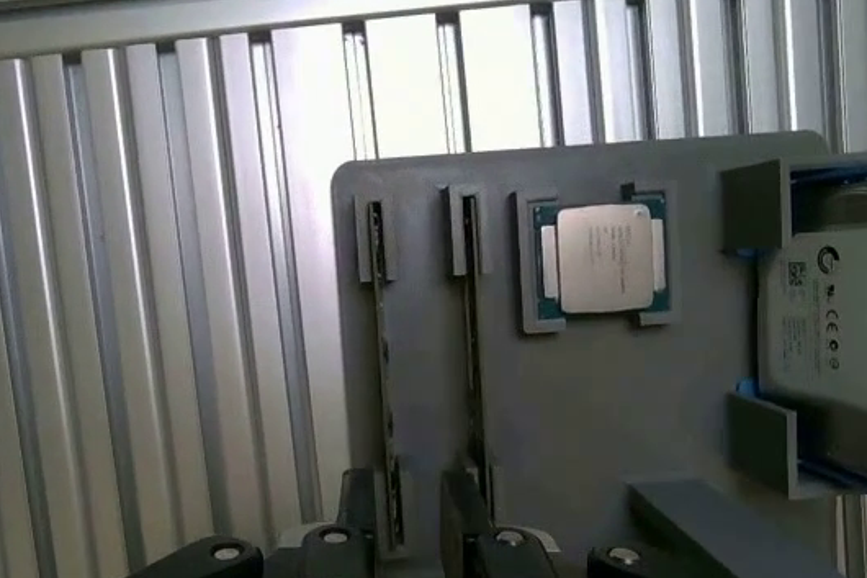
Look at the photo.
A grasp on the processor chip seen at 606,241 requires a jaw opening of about forty millimetres.
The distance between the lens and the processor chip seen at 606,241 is two hundred fifty-three millimetres.
